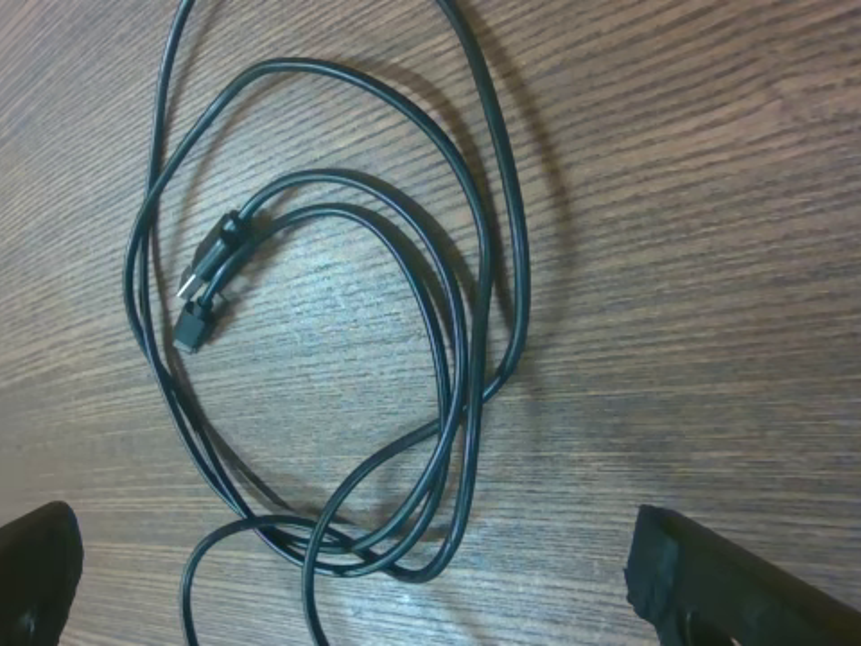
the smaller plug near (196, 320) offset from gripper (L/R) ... 5.5 centimetres to the left
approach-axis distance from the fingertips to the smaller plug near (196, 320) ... 10.1 centimetres
